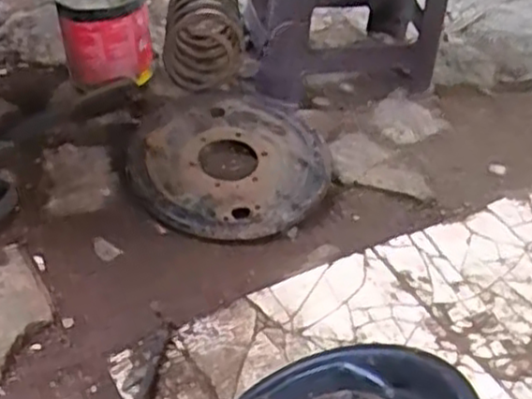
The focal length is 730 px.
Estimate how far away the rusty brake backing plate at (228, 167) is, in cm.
112.4
